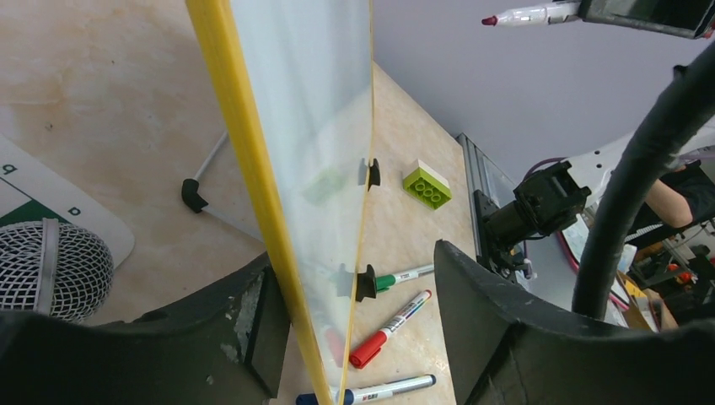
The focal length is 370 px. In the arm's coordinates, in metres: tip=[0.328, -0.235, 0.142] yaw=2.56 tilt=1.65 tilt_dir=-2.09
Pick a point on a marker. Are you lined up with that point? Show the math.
Marker: at (366, 352)
Where the gripper would land if it went straight down: (330, 276)
Error right in the image ≈ 0.101 m
Error up in the image ≈ 0.029 m (as if seen from straight overhead; perspective puts the point's pixel below the landing spot)
Image right, in the arm's axes = (cos(yaw), sin(yaw)) = (cos(2.56), sin(2.56)) = (-0.836, 0.549)
Image up, in the arm's axes = (-sin(yaw), cos(yaw)) = (-0.549, -0.836)
Move = error right × image right + error up × image up = 0.101 × (-0.836, 0.549) + 0.029 × (-0.549, -0.836) = (-0.100, 0.031) m
Target = tip + move = (0.328, -0.235) + (-0.100, 0.031) = (0.228, -0.204) m
Distance to move = √((-0.100)² + 0.031²) = 0.105 m
Lined up (within 0.02 m)? 0.105 ≥ 0.02, so no
